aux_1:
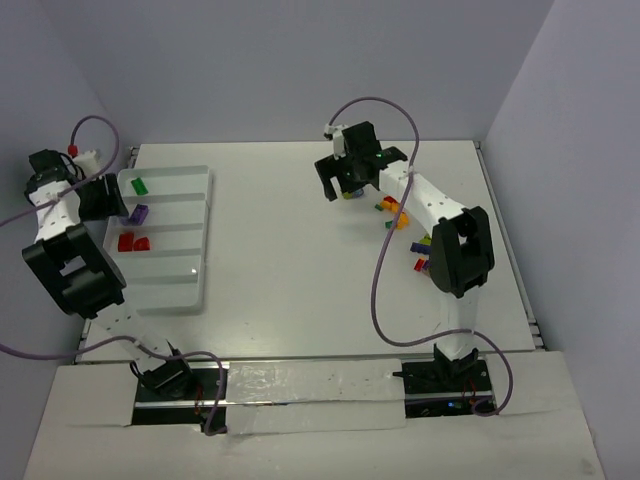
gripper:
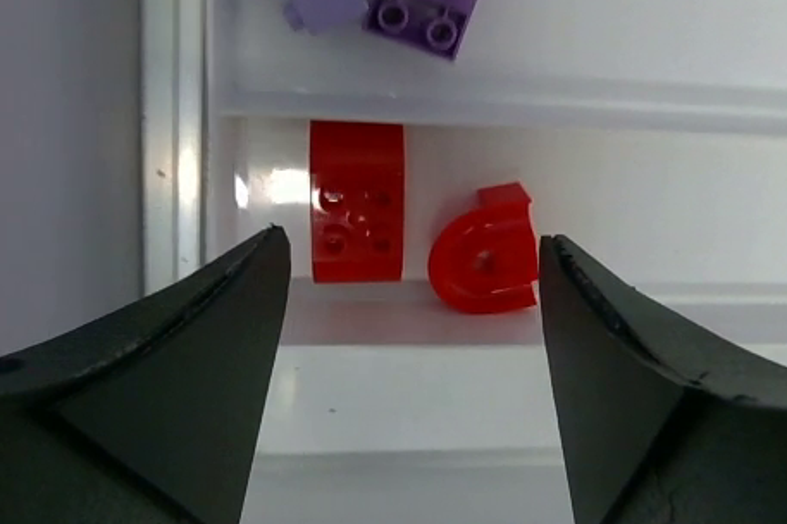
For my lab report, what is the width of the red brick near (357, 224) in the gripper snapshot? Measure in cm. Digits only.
3
